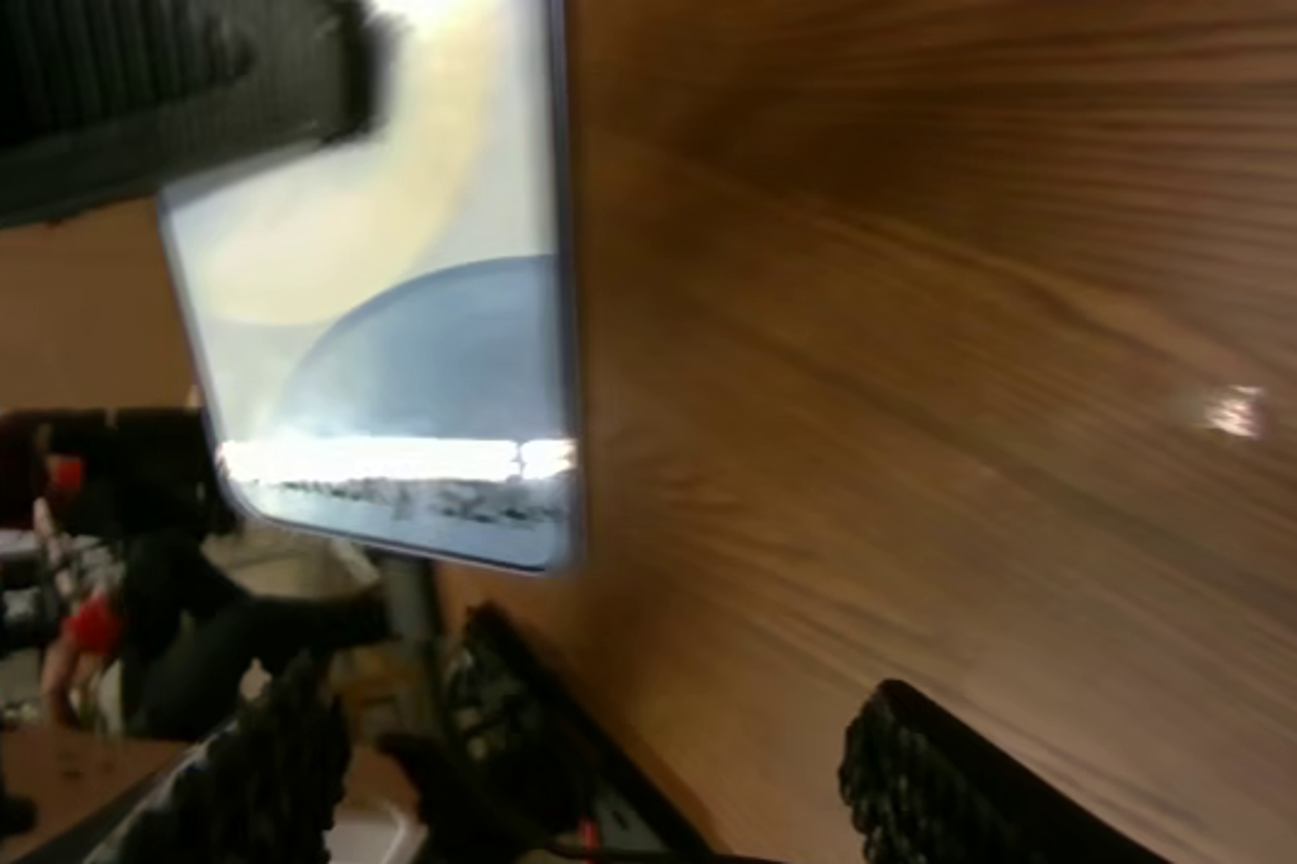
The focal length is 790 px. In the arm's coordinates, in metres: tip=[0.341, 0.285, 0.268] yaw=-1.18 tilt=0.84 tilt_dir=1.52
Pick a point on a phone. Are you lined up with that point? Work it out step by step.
Phone: at (366, 252)
Spot straight below the gripper: (1153, 472)
Offset right in the image ~ -0.047 m
Offset up in the image ~ 0.058 m
Image right, in the arm's axes = (cos(yaw), sin(yaw)) = (cos(-1.18), sin(-1.18)) = (0.381, -0.925)
Image up, in the arm's axes = (-sin(yaw), cos(yaw)) = (0.925, 0.381)
Move = offset right * image right + offset up * image up = -0.047 * (0.381, -0.925) + 0.058 * (0.925, 0.381) = (0.036, 0.066) m
New position = tip + move = (0.341, 0.285) + (0.036, 0.066) = (0.377, 0.351) m
Distance to move = sqrt(0.036**2 + 0.066**2) = 0.075 m
Lined up (within 0.02 m)? 0.075 >= 0.02, so no
